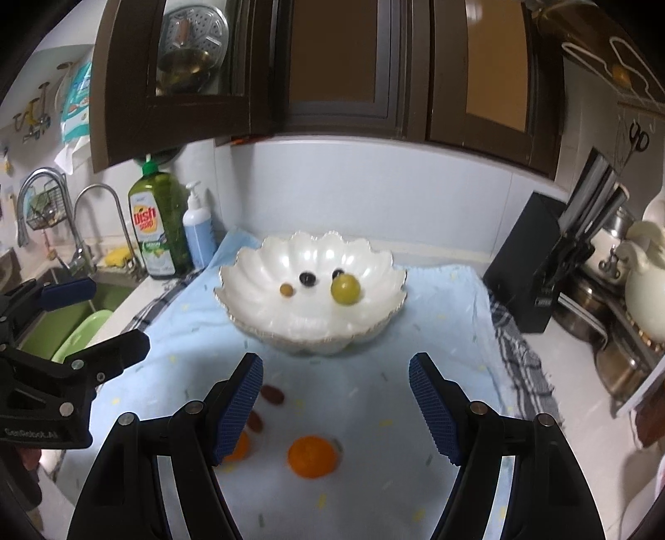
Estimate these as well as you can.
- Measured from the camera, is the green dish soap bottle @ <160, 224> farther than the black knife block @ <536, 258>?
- yes
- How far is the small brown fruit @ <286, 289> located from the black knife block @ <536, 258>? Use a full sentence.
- From the small brown fruit @ <286, 289> to the black knife block @ <536, 258> it is 413 mm.
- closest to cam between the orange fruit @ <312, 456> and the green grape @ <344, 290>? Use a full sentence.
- Of the orange fruit @ <312, 456> and the green grape @ <344, 290>, the camera is closer to the orange fruit.
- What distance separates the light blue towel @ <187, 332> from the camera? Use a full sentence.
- The depth of the light blue towel @ <187, 332> is 346 mm.
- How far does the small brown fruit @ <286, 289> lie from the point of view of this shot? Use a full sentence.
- Seen from the camera, the small brown fruit @ <286, 289> lies at a depth of 417 mm.
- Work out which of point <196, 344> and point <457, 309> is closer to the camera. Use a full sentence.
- Comparing point <196, 344> and point <457, 309>, the smaller distance from the camera belongs to point <196, 344>.
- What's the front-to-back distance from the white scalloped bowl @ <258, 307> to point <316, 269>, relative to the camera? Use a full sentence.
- The distance from the camera to point <316, 269> minus the distance to the white scalloped bowl @ <258, 307> comes out to 85 mm.
